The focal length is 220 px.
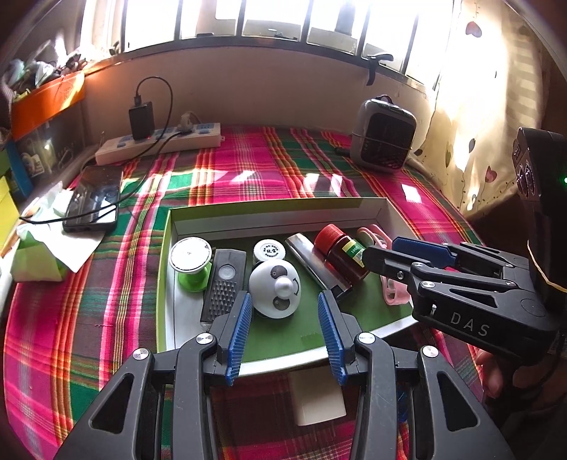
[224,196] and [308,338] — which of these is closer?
[308,338]

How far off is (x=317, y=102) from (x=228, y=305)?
49.3 centimetres

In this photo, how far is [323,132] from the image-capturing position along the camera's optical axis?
0.482 meters

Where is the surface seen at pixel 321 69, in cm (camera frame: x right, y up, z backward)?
(8.7, 38.9, -37.7)

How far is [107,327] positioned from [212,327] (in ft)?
0.429

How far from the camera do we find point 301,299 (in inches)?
7.02

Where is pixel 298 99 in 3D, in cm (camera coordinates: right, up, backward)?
(3.5, 32.7, -42.8)

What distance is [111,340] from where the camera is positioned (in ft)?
0.405

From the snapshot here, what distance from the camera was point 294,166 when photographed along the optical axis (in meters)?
0.336

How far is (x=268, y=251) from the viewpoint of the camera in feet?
0.603

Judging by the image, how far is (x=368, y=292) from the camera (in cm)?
19.2

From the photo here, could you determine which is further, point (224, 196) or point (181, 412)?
point (224, 196)

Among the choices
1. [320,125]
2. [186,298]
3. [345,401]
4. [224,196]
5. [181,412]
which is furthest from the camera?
[320,125]

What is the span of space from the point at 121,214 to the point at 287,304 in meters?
0.226

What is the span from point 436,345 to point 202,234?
25.9 centimetres

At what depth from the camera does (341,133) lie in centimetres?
49.9

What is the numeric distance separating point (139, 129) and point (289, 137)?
0.306m

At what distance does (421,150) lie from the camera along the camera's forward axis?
50.5cm

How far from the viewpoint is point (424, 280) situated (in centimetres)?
10.0

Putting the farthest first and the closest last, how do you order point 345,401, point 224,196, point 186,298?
point 224,196
point 186,298
point 345,401

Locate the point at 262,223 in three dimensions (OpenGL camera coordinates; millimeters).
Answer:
(-21, 17, -221)

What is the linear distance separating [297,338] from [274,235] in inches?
4.19

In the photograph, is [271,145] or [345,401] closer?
[345,401]
